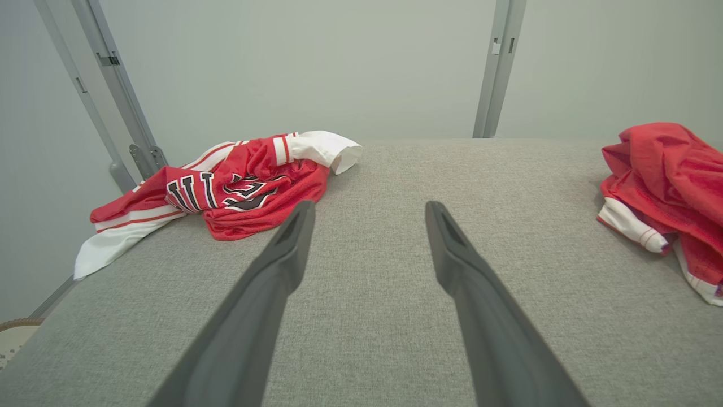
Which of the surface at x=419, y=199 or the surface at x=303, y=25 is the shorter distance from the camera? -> the surface at x=419, y=199
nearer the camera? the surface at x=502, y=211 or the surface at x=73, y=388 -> the surface at x=73, y=388
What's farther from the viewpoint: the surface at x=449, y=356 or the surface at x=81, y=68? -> the surface at x=81, y=68
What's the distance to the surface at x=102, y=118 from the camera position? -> 65.3 centimeters
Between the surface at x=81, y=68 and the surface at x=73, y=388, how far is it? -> 77.7 centimeters
